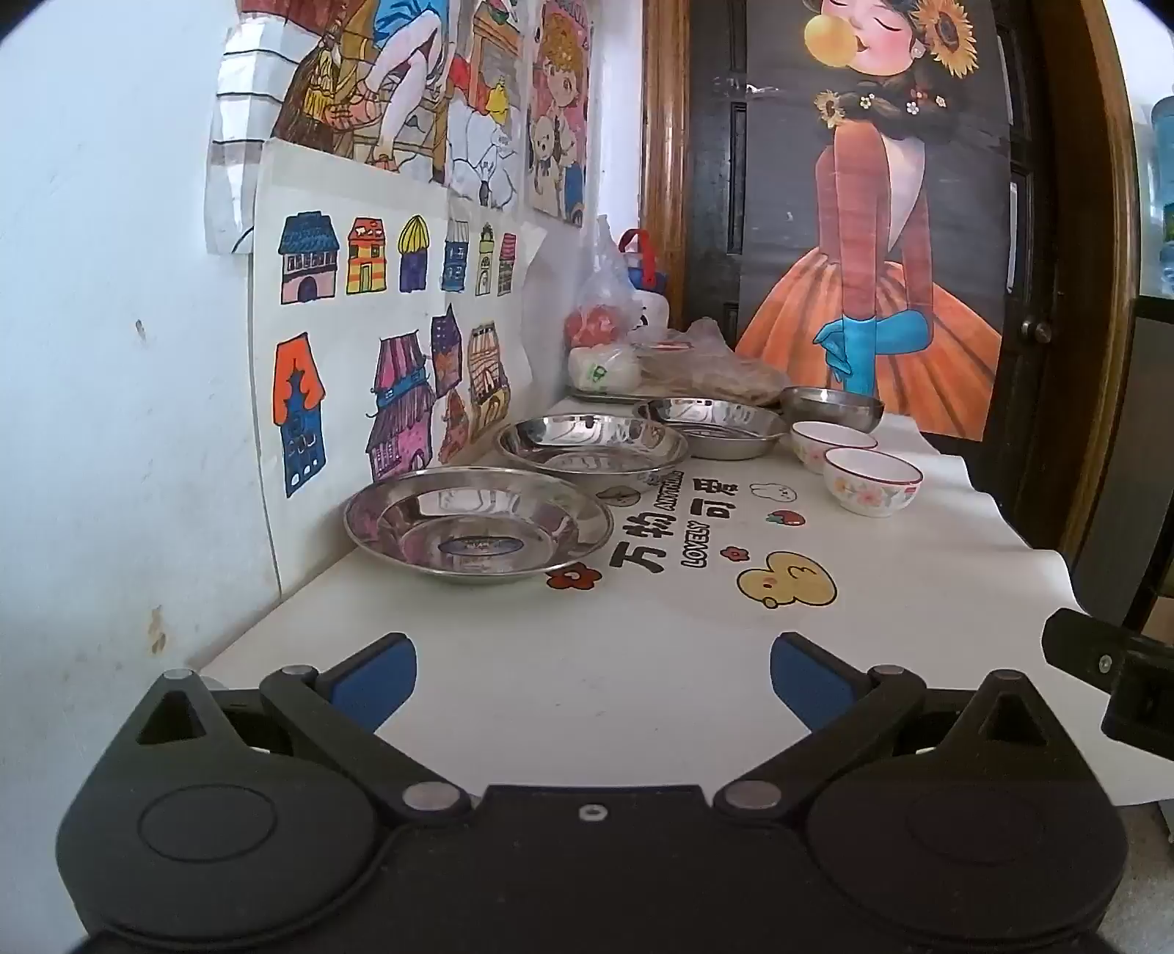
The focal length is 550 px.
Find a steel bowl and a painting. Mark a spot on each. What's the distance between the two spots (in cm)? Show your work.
Steel bowl: pixel (462, 525), depth ≈ 34.3 cm
Painting: pixel (299, 392), depth ≈ 25.0 cm
Offset in the image plane ≈ 9.9 cm
Depth offset = 34.3 - 25.0 = 9.3 cm
Distance = sqrt(offset in the image plane^2 + depth offset^2) = sqrt(9.9^2 + 9.3^2) = 13.6 cm
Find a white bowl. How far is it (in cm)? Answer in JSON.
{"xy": [870, 481], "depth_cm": 37.5}
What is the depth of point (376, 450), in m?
0.33
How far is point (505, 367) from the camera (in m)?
0.52
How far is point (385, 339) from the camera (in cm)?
31.7
